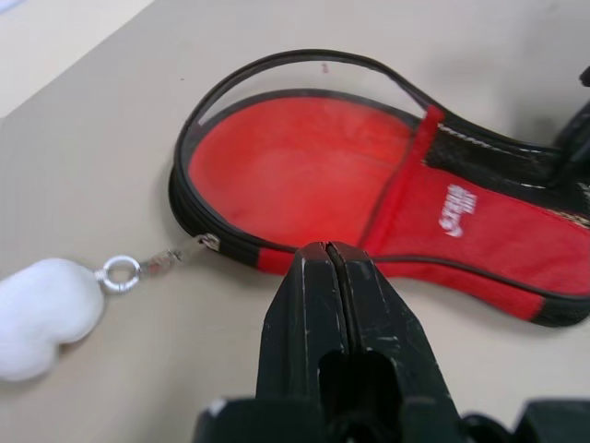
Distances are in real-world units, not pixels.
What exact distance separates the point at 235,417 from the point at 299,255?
3.8 cm

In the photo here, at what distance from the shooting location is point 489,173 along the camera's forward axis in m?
0.215

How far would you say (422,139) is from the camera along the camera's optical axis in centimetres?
22.0

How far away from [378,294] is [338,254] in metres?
0.016

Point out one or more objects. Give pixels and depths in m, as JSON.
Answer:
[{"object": "table tennis paddle", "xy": [305, 167], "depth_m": 0.200}]

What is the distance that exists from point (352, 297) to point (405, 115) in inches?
7.47

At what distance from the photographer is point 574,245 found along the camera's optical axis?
16.7 centimetres

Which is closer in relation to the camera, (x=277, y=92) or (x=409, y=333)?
(x=409, y=333)

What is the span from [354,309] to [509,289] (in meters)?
0.142

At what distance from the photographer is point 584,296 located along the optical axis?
15.5 cm

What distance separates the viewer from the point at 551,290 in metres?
0.164

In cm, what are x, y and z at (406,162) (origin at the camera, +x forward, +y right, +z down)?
(21.3, 6.5, -3.5)

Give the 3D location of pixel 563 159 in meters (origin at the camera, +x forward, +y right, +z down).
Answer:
(0.216, 0.162, -0.039)

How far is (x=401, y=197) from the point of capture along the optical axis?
0.196m

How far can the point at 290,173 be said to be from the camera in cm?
19.6

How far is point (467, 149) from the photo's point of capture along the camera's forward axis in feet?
0.716
